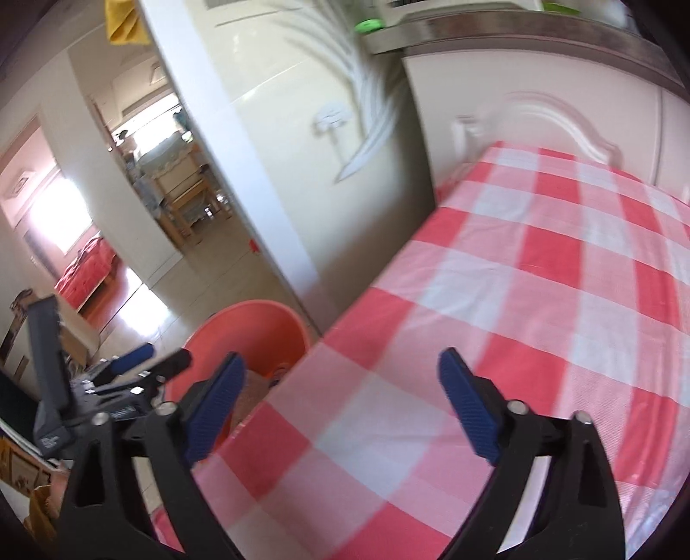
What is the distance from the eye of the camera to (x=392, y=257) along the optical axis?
61.4cm

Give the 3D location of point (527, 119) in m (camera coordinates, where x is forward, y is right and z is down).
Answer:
(0.245, 0.256, -0.224)

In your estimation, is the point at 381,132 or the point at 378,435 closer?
the point at 378,435

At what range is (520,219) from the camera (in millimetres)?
189

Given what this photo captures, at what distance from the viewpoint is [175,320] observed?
4.465ft

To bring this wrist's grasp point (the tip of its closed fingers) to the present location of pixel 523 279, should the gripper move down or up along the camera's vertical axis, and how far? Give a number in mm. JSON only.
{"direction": "up", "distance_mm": 38}

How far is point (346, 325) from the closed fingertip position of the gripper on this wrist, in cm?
5.6

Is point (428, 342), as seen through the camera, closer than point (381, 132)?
Yes

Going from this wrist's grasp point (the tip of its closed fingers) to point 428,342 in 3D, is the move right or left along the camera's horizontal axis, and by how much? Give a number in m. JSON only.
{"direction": "right", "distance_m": 0.052}

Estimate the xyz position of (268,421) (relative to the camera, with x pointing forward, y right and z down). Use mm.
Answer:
(152, -48, 92)

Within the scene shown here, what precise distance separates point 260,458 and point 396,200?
532mm

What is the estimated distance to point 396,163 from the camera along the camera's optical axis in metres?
0.503

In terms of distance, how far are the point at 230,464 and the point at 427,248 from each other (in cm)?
22.0

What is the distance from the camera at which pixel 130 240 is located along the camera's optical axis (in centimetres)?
158.8

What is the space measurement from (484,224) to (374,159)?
1.054 feet

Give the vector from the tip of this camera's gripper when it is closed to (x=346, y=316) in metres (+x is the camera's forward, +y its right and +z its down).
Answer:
(0.061, 0.003, -0.011)

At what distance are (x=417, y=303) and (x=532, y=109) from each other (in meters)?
0.327

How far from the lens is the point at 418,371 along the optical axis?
0.143 m

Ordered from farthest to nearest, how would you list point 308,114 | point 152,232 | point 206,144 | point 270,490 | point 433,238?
point 152,232
point 308,114
point 206,144
point 433,238
point 270,490

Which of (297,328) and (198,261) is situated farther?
(198,261)

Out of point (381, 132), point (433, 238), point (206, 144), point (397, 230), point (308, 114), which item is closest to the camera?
point (433, 238)

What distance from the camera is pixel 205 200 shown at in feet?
6.875

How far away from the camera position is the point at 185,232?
2012 mm

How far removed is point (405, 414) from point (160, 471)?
12.1cm

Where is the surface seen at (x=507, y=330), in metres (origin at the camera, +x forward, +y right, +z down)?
(0.136, 0.101, 0.030)

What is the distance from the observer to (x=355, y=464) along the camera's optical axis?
11.7cm

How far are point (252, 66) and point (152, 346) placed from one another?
378 millimetres
